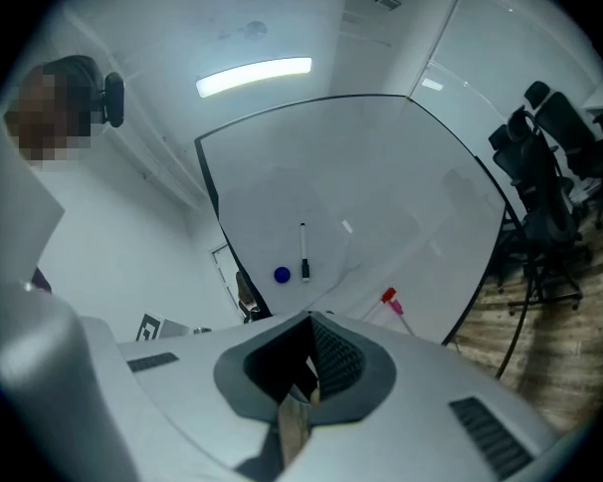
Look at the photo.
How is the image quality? It is somewhat soft, with strong fisheye distortion and dark corners.
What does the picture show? A wide-angle view from a gripper shows a large white surface with a few small items on it, a person with a blurred face at the upper left, and black office chairs at the right.
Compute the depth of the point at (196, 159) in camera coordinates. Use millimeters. 1999
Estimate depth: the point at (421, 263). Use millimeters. 292
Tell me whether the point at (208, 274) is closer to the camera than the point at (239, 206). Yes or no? no
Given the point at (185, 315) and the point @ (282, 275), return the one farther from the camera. point at (185, 315)
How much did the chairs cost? Can't tell from the photo.
